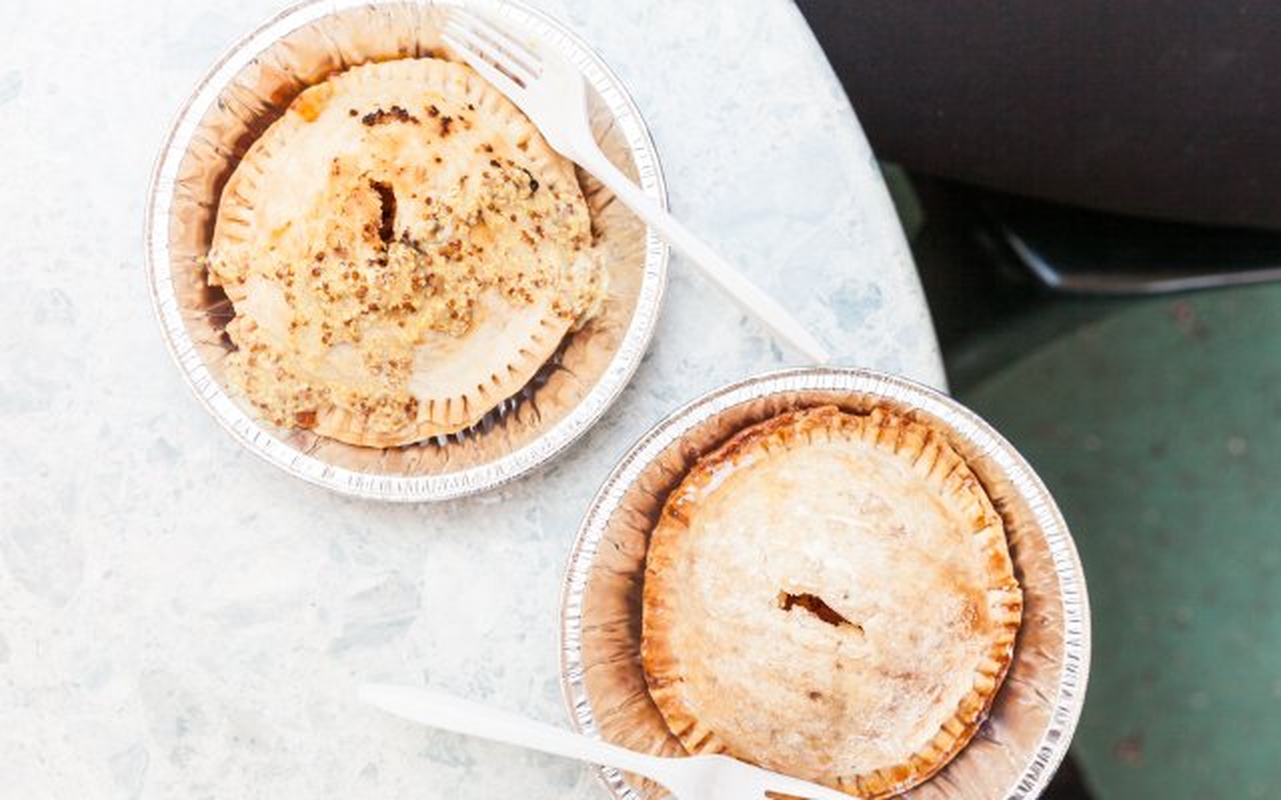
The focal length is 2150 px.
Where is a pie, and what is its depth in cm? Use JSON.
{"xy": [401, 255], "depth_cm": 66.3}
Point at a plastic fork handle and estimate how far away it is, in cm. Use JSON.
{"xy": [509, 729], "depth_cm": 64.7}
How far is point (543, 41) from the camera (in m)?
0.683
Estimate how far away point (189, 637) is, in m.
0.718
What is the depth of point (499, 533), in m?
0.716
